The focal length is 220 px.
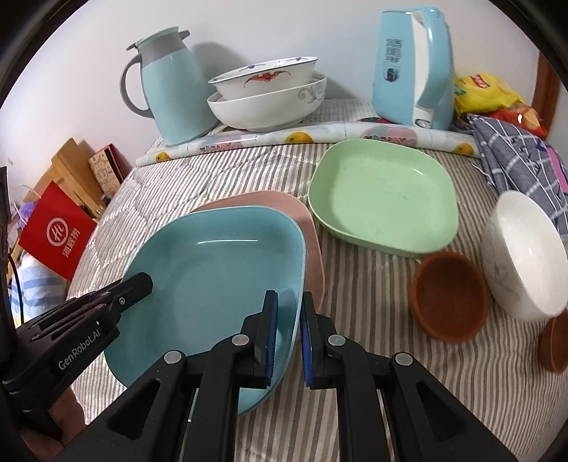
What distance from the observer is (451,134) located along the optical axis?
218mm

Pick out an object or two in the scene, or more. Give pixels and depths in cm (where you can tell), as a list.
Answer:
- pink plate (305, 220): 16.8 cm
- red bag (59, 231)
- tilted white bowl (522, 256)
- blue plate (220, 270): 15.8 cm
- brown bowl (449, 297): 13.5 cm
- striped quilt (213, 171): 28.6 cm

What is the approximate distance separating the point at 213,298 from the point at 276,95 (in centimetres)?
23.9

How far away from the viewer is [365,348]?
13.9cm

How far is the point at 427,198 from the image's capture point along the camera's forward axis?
0.198 meters

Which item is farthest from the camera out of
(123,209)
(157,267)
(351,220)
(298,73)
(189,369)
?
(123,209)

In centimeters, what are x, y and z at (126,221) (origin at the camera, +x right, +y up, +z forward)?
(-25.0, 3.3, 27.1)

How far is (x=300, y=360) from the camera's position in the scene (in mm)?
142

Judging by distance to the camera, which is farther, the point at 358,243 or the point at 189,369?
the point at 358,243

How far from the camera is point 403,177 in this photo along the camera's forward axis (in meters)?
0.219

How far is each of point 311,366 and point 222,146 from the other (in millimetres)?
316

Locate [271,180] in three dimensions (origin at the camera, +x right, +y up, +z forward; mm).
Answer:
(-20, 73, 250)

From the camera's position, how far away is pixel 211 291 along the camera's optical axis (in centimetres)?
15.0

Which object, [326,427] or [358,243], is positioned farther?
[358,243]

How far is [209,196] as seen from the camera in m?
0.257

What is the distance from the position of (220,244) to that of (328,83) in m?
0.395

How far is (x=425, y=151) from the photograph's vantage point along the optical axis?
244mm

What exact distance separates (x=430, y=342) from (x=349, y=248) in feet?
0.352
